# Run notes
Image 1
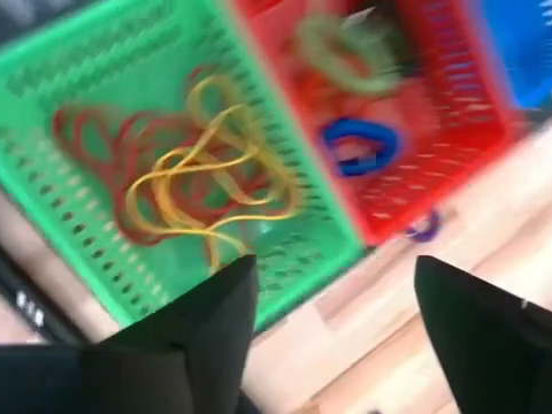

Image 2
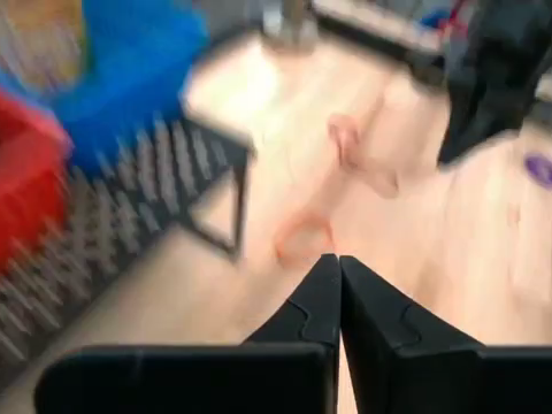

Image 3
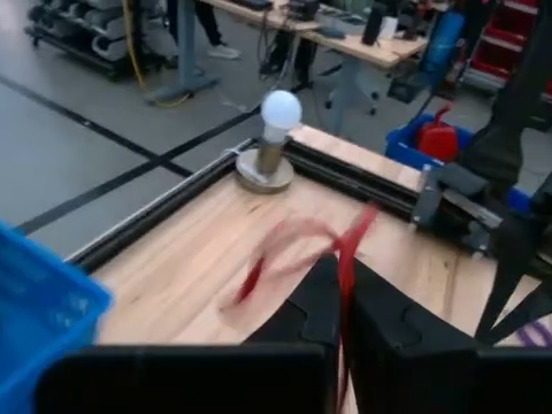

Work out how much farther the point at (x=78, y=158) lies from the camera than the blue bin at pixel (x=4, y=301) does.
About 1819 mm
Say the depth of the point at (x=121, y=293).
About 427 mm
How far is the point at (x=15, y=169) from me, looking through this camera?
About 1912 mm
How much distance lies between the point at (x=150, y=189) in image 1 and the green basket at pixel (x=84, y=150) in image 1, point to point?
About 37 mm
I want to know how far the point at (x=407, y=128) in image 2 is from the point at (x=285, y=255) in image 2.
About 289 mm
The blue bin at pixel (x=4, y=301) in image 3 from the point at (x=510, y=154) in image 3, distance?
About 557 mm
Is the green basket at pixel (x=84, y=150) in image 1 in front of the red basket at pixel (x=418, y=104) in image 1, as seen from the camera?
Yes
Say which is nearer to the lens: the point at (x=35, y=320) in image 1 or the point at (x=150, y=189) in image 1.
The point at (x=150, y=189) in image 1
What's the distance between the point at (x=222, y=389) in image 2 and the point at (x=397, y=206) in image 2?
About 414 mm
